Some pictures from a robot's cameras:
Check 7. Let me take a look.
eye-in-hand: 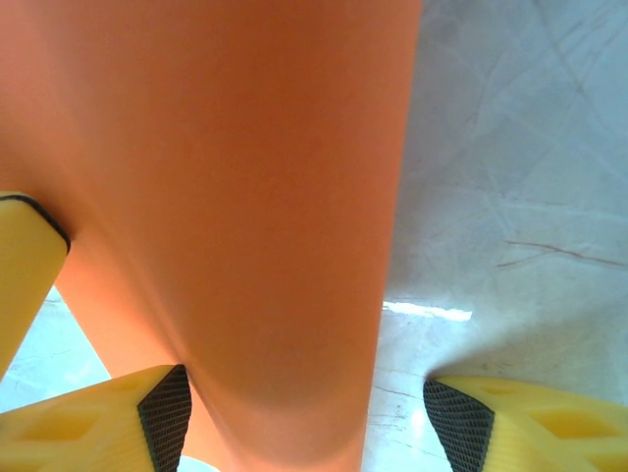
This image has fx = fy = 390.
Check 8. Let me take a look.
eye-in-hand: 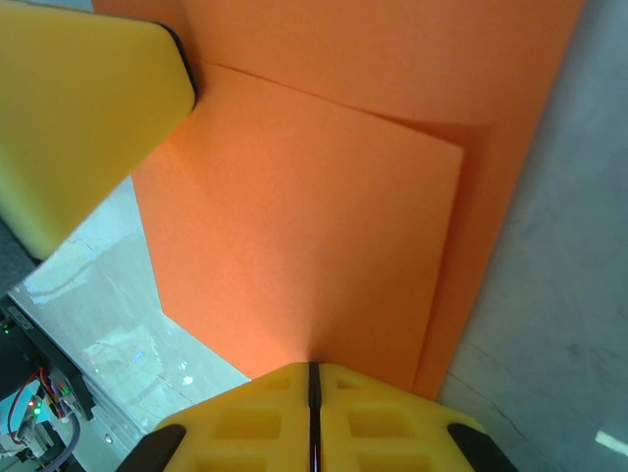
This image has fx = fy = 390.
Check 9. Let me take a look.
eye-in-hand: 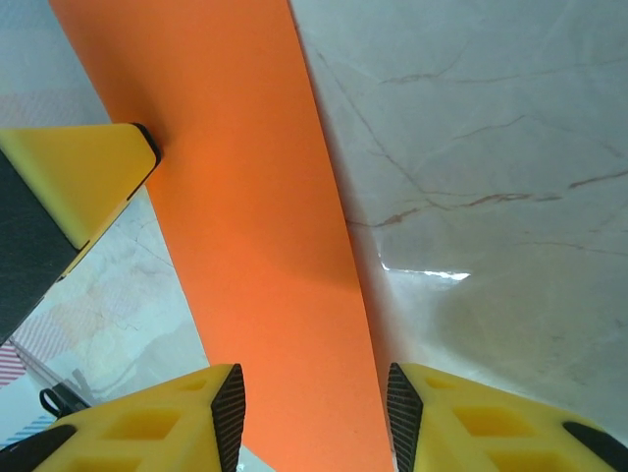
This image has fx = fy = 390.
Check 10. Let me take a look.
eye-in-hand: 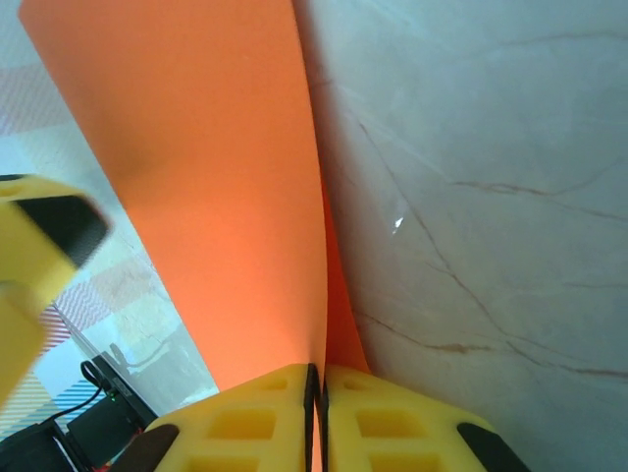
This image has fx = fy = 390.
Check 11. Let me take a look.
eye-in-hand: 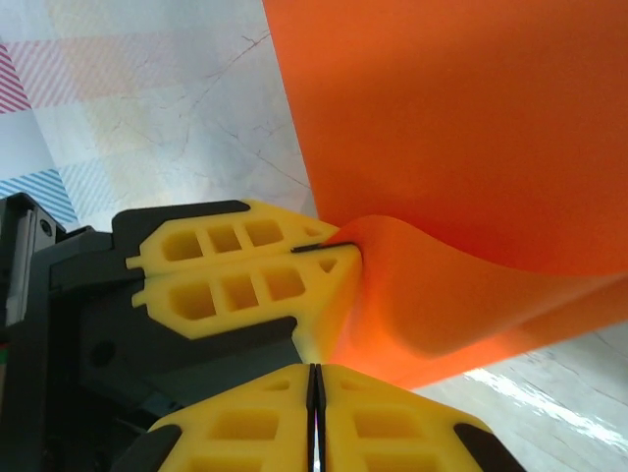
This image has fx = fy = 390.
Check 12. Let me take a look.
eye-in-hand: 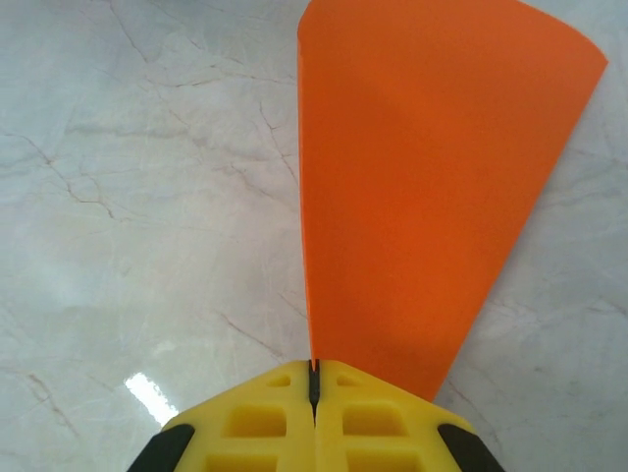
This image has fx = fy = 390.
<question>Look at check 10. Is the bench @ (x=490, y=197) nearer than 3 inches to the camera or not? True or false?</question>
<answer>true</answer>
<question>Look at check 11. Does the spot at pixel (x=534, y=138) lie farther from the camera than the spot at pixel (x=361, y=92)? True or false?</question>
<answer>false</answer>
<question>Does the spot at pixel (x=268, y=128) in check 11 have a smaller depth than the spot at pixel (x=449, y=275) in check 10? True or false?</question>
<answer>false</answer>
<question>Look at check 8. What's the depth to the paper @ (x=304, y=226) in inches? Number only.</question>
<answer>2.9</answer>
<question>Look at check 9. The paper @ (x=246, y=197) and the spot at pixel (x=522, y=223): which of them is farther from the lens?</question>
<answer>paper @ (x=246, y=197)</answer>
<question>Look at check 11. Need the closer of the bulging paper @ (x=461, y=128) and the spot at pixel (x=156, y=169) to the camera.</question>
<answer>bulging paper @ (x=461, y=128)</answer>
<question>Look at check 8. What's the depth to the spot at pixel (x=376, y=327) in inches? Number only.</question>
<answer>2.9</answer>
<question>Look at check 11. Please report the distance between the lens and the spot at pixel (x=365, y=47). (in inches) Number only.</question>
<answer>3.7</answer>
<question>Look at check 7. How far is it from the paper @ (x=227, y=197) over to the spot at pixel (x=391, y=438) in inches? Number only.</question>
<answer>3.3</answer>
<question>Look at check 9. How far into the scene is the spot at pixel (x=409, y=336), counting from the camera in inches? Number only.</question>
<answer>4.1</answer>
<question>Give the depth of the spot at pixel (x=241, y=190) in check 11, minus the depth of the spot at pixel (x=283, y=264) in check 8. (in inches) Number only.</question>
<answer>3.5</answer>
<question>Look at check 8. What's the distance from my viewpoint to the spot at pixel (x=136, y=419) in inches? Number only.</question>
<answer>10.2</answer>
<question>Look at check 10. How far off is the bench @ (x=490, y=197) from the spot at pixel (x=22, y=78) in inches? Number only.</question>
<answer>8.1</answer>
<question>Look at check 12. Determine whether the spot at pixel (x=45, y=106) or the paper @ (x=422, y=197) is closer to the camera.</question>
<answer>paper @ (x=422, y=197)</answer>
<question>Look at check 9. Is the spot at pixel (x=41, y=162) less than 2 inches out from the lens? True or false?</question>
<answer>false</answer>
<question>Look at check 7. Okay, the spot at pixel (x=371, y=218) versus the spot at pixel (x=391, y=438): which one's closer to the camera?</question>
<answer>spot at pixel (x=371, y=218)</answer>
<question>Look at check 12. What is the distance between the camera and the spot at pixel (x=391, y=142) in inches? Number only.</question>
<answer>5.5</answer>
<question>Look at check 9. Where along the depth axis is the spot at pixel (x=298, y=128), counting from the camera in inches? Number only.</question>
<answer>3.9</answer>
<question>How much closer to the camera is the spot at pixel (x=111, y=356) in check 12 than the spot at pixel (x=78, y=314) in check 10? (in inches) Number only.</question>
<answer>13.1</answer>
